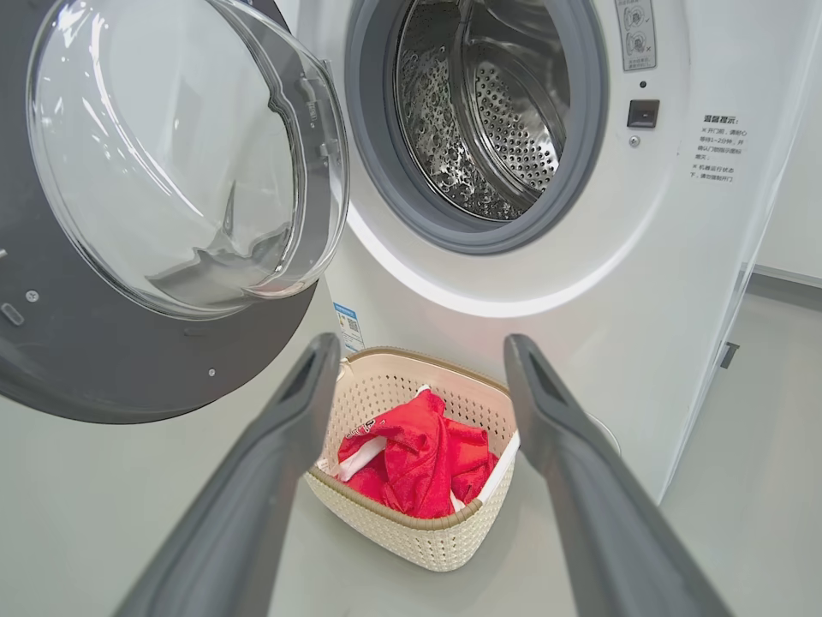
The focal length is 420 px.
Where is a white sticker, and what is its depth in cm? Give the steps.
Position in the image: (723, 135)
Endpoints: (697, 142), (742, 155)
Span in pixels = √((742 - 697)² + (155 - 142)²) = 47 px
True span ≈ 3.0 cm
Depth = focal length × true span / span in pixels = 420 × 3.0 / 47 = 26.8 cm
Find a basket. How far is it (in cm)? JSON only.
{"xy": [384, 374], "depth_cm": 62.0}
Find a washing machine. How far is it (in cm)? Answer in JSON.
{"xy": [175, 187], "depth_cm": 29.8}
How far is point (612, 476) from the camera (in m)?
0.068
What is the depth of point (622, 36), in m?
0.308
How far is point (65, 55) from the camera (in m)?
0.242
